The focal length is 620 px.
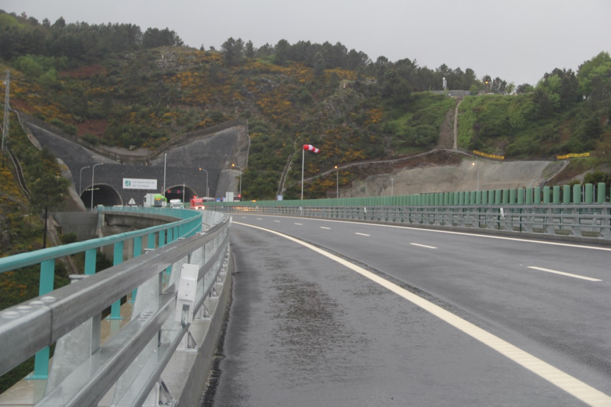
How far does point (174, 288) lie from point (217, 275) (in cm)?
357

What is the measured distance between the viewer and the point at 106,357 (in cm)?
262

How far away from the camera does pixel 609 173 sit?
61500 mm

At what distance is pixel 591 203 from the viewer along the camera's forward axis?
20.9m

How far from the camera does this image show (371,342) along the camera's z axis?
21.8 ft

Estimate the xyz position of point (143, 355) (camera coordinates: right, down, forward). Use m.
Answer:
(-0.94, 0.87, 3.55)

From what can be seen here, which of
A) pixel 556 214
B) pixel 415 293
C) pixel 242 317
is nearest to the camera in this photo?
pixel 242 317

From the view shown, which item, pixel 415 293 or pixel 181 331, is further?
pixel 415 293

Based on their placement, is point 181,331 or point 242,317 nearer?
point 181,331

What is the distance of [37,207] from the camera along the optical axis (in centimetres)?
5903

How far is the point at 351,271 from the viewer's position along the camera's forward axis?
13.0 m

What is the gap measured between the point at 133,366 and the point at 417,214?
109 feet

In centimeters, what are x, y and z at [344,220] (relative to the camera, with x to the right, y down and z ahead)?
(308, 131, 4891)

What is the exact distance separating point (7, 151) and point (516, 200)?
6216 cm

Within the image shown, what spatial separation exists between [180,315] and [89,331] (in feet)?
6.92

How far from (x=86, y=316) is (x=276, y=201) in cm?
7441

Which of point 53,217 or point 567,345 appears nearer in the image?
point 567,345

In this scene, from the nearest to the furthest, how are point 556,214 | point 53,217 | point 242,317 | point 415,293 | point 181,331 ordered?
point 181,331, point 242,317, point 415,293, point 556,214, point 53,217

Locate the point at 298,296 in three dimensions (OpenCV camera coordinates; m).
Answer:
(-0.12, 1.50, 9.98)

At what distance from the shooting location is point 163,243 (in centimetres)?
1503

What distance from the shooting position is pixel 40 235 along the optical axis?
5238 centimetres

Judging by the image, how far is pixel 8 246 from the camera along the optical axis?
45.8m

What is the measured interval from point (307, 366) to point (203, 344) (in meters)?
1.01
